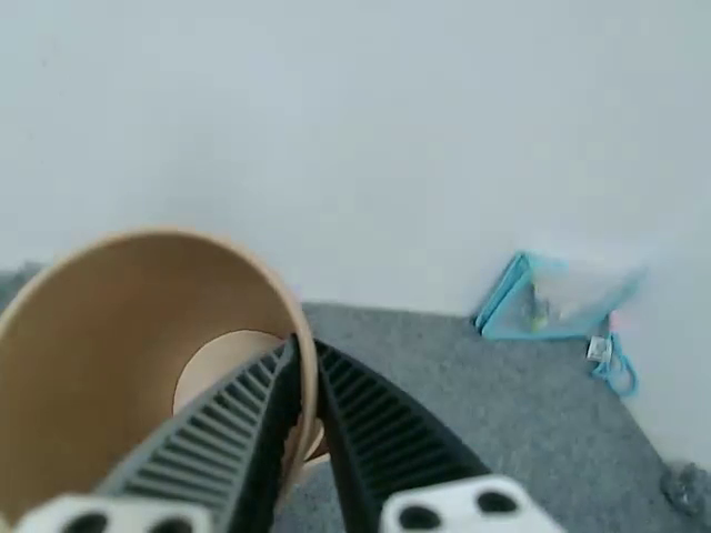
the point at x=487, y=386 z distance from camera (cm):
49.9
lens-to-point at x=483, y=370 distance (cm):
51.3
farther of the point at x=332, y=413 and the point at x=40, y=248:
point at x=40, y=248
